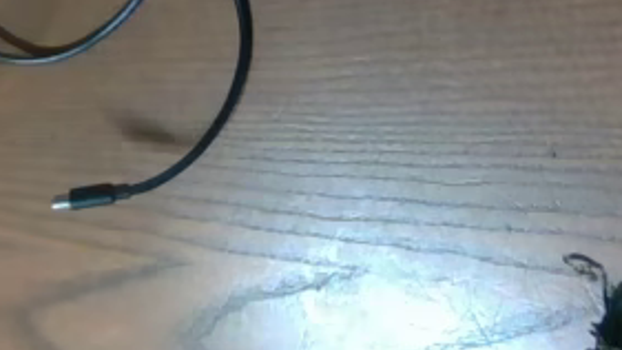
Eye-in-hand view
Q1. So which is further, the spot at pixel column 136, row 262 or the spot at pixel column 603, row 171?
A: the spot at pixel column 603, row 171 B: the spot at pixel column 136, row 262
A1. B

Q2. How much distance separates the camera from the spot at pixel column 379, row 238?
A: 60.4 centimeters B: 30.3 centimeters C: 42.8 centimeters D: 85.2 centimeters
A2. B

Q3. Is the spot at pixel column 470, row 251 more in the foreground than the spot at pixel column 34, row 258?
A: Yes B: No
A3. A

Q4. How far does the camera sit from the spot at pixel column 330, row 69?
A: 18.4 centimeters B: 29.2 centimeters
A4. B

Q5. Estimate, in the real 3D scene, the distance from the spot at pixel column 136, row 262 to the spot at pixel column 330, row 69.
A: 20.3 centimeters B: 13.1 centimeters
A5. B

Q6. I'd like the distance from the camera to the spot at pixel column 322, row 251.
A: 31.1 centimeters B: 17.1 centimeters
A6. A

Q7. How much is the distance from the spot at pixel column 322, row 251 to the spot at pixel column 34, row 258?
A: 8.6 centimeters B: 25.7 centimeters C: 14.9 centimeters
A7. C

